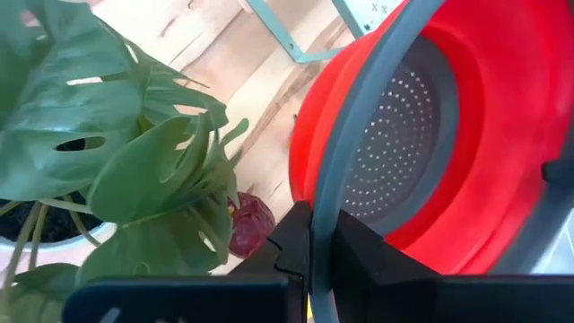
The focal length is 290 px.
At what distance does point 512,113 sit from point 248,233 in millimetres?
241

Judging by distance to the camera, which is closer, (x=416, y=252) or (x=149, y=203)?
(x=149, y=203)

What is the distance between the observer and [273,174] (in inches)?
14.69

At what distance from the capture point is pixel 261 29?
0.333 meters

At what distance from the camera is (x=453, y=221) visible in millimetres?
196

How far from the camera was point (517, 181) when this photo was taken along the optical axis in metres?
0.188

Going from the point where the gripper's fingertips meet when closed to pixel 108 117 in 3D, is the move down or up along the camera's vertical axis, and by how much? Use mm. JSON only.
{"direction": "up", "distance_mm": 36}

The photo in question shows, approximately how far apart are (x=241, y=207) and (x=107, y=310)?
0.268 metres

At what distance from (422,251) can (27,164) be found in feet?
0.679

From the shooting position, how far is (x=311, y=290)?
0.289 ft

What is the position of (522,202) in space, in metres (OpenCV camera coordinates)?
(0.153, 0.025, 0.189)

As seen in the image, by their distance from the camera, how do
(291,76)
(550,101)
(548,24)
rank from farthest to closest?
(291,76)
(550,101)
(548,24)

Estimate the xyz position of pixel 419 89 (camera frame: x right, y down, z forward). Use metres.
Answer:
(0.075, -0.043, 0.167)

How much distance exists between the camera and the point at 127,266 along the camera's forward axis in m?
0.106

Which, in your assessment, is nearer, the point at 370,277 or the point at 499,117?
the point at 370,277

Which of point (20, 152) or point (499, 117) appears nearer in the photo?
point (20, 152)

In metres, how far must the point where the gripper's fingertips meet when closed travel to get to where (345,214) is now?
0.019

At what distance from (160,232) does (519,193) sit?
21.5cm

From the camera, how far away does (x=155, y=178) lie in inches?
4.10

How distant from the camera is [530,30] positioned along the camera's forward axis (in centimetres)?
14.6

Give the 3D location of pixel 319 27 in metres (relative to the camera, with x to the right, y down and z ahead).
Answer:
(0.039, -0.176, 0.372)

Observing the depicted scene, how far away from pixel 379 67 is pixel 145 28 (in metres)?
0.275

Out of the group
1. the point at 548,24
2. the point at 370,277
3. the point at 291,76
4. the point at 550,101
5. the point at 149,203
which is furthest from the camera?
the point at 291,76

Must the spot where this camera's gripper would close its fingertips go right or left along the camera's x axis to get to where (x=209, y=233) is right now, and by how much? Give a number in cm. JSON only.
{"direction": "left", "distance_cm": 5.0}

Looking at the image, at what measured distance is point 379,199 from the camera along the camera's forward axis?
7.35 inches

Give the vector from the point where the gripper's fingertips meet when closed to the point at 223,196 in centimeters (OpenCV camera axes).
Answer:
(-4.6, -0.2, 5.0)

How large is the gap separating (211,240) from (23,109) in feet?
0.296
